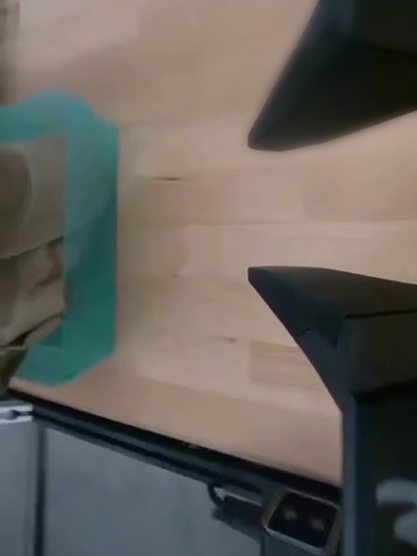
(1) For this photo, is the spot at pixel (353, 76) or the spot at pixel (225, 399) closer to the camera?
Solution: spot at pixel (353, 76)
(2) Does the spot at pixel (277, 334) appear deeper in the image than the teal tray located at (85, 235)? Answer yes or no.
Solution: no
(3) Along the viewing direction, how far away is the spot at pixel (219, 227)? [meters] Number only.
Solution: 0.317
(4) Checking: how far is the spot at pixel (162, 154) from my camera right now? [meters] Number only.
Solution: 0.341
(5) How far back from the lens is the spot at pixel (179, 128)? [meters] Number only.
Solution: 0.331
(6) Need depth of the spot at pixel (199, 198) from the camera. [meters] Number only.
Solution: 0.324
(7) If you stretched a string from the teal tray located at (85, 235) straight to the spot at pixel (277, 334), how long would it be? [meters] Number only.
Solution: 0.192
